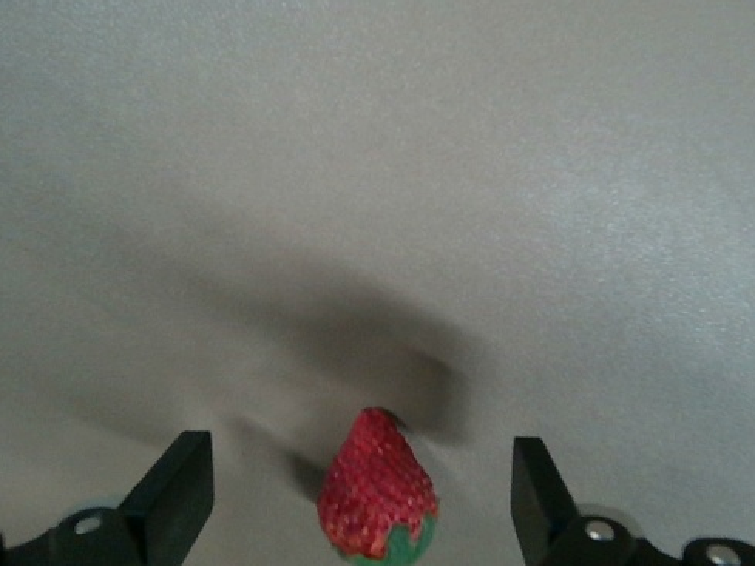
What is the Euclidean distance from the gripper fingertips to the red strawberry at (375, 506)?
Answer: The red strawberry at (375, 506) is 17 mm away.
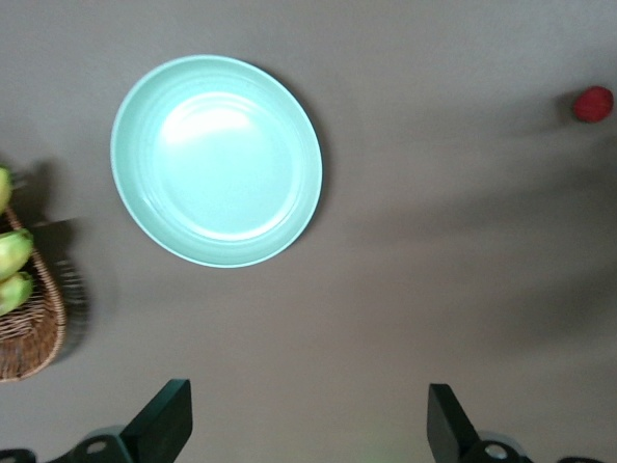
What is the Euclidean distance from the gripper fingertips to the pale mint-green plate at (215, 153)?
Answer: The pale mint-green plate at (215, 153) is 301 mm away.
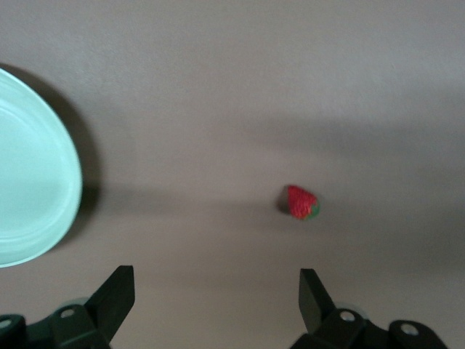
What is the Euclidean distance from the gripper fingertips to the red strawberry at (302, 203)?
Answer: The red strawberry at (302, 203) is 147 mm away.
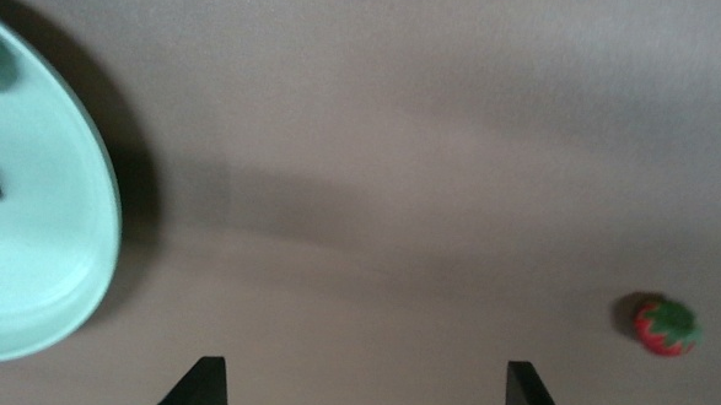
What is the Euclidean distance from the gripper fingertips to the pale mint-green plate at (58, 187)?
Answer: The pale mint-green plate at (58, 187) is 194 mm away.
